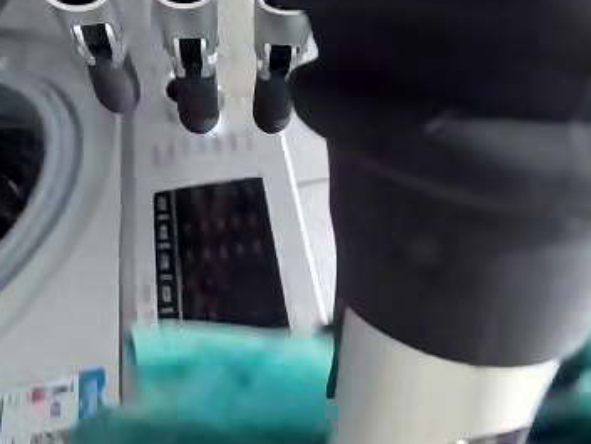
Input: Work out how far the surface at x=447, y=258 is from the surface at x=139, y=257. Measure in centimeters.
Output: 32.4
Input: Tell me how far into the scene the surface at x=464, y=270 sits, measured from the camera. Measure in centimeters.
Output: 6.3
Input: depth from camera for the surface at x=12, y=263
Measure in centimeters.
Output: 38.6
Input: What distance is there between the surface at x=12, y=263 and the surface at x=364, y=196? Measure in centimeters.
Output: 39.3
